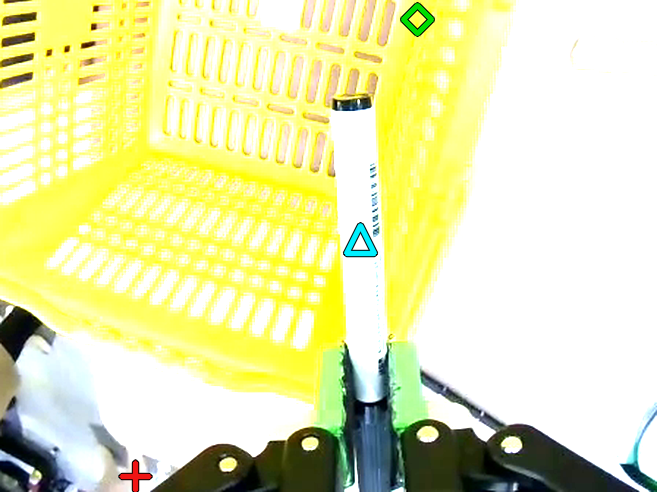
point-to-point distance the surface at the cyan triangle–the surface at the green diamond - 25 cm.
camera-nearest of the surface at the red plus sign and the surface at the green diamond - The surface at the green diamond.
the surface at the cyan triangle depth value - 12 cm.
